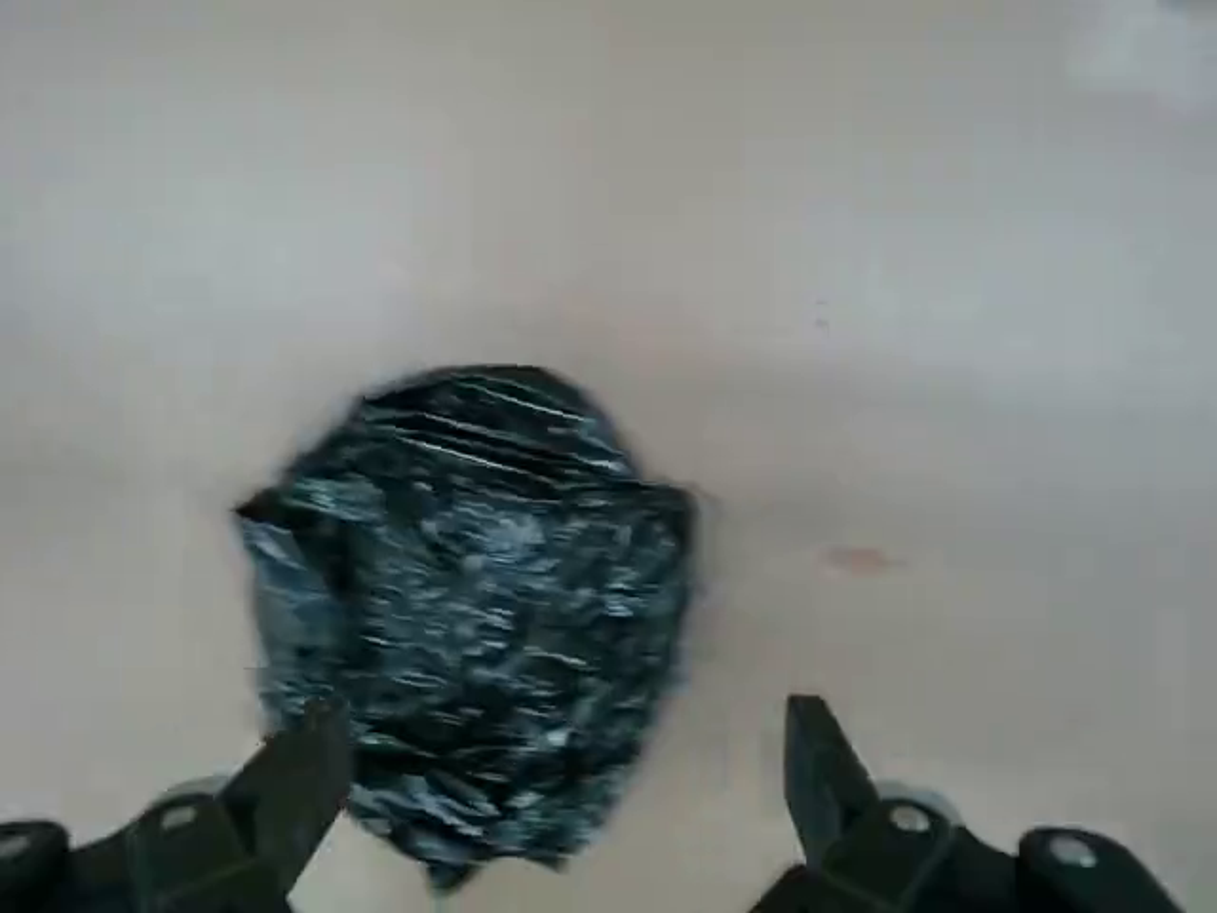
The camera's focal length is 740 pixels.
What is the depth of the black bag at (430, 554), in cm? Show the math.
Physical size ≈ 33.2 cm
Edges: (324, 436), (627, 773)
Size in the image = sqrt((627 - 324)^2 + (773 - 436)^2) = 453 px
Distance from the camera = focal length * physical size / size in the image = 740 * 33.2 / 453 = 54.2 cm
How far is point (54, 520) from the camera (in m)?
0.542
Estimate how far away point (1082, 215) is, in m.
0.553
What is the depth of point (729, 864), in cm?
64.6
